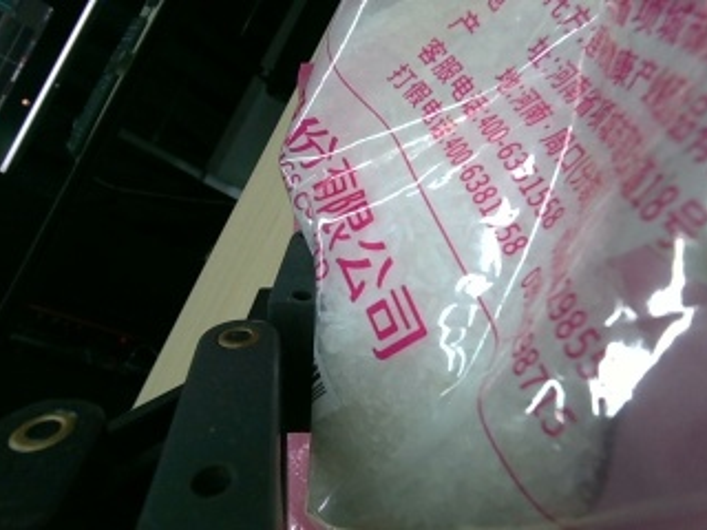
The spot at [29, 372] and the spot at [96, 330]: distance, in m? around 0.4 meters
hey which is further back, the spot at [29, 372] or the spot at [297, 56] the spot at [29, 372]
depth of the spot at [237, 155]
Report lengths in m. around 1.6 meters
Estimate how far from the lens the spot at [96, 330] is. Report lengths in m. around 1.7 meters
Checking: how far is the spot at [27, 244] from my camera right now, in m? around 1.4 meters
I want to know how far the spot at [54, 241] is from the camera. Report lengths in m. around 1.0 meters
What is the direct line distance between the spot at [237, 155] and the spot at [297, 56], in m? around 0.6 meters
